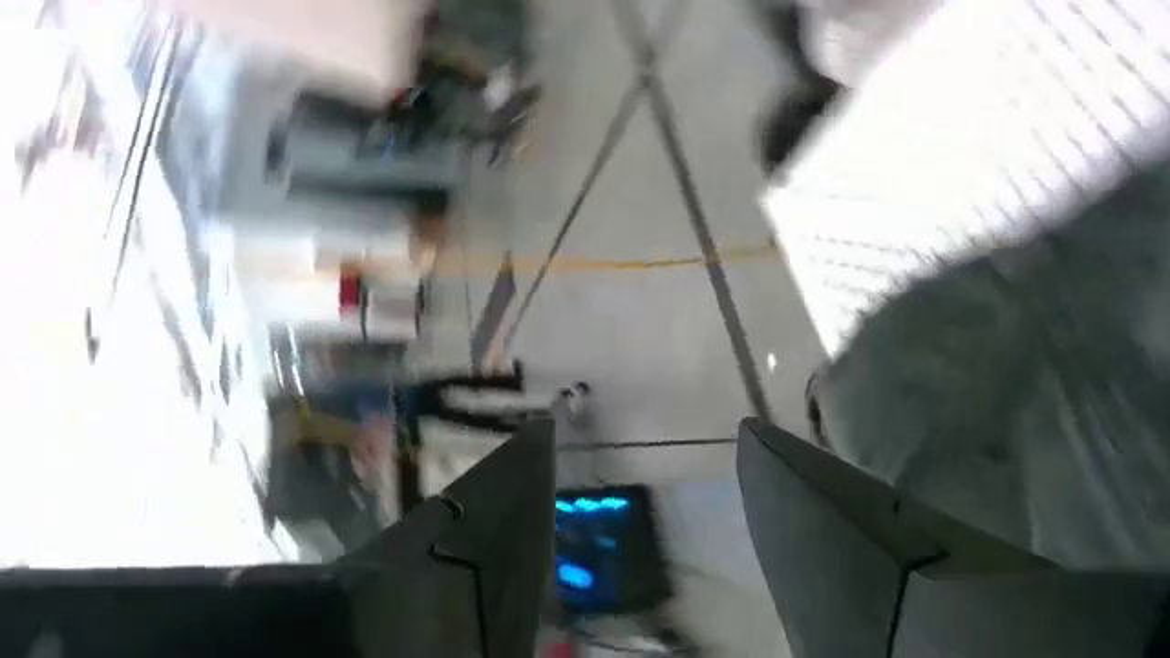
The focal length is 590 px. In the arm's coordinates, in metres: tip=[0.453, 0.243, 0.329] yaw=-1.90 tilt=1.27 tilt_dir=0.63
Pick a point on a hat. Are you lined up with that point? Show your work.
Hat: pixel (1024, 382)
Where the gripper would land, going straight down: (1123, 446)
Offset right in the image ≈ -0.026 m
Offset up in the image ≈ 0.022 m
Image right, in the arm's axes = (cos(yaw), sin(yaw)) = (cos(-1.90), sin(-1.90)) = (-0.323, -0.946)
Image up, in the arm's axes = (-sin(yaw), cos(yaw)) = (0.946, -0.323)
Move = offset right × image right + offset up × image up = -0.026 × (-0.323, -0.946) + 0.022 × (0.946, -0.323) = (0.029, 0.017) m
Target = tip + move = (0.453, 0.243) + (0.029, 0.017) = (0.482, 0.260) m
Length of the move = √(0.029² + 0.017²) = 0.034 m
Lined up (within 0.02 m)? 0.034 ≥ 0.02, so no
